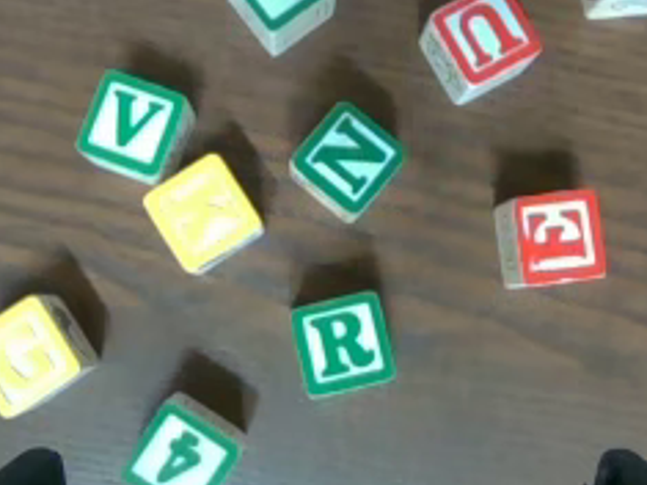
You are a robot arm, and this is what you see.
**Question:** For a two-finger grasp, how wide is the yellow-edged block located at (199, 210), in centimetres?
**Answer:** 2.9 cm.

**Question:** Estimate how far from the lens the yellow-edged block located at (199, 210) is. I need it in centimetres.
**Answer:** 30.0 cm.

